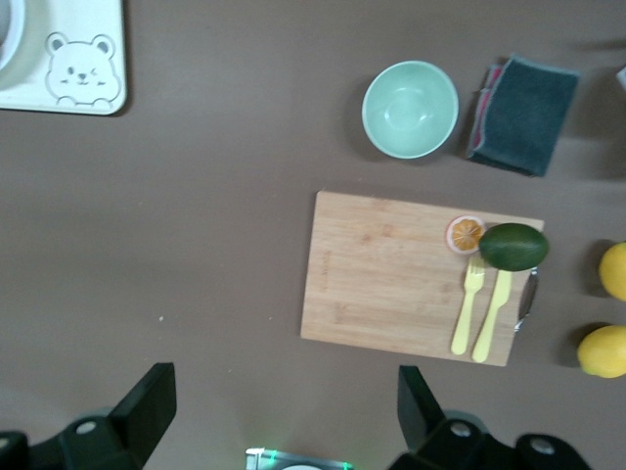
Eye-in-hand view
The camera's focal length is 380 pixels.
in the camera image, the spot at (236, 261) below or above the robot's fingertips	above
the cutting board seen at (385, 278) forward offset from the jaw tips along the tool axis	0.408 m
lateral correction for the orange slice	right
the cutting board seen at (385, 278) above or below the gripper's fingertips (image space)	above
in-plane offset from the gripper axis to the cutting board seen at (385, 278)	0.122 m right, then 0.051 m down
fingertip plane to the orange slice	0.385 m
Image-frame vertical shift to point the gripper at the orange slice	up
